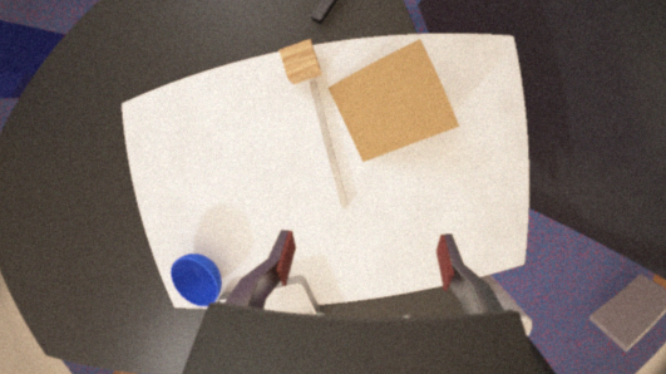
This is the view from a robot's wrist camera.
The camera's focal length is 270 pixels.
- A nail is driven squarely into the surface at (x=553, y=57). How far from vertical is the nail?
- roughly 90 deg
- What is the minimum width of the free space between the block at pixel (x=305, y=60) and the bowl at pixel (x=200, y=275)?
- roughly 279 millimetres
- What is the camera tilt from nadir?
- roughly 12 deg
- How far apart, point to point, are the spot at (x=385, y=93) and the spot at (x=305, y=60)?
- roughly 104 millimetres
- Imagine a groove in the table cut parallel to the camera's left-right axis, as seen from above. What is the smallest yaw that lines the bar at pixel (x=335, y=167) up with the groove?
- roughly 75 deg
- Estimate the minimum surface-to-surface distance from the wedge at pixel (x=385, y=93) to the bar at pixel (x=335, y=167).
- roughly 13 millimetres
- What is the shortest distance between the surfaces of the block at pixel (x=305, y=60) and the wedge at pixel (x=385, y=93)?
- roughly 19 millimetres
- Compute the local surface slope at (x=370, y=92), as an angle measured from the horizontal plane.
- roughly 29 deg
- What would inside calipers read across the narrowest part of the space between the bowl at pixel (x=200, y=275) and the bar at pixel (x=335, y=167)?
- roughly 212 millimetres
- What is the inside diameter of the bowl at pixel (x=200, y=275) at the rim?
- roughly 82 millimetres
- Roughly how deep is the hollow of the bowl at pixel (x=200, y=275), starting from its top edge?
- roughly 43 millimetres
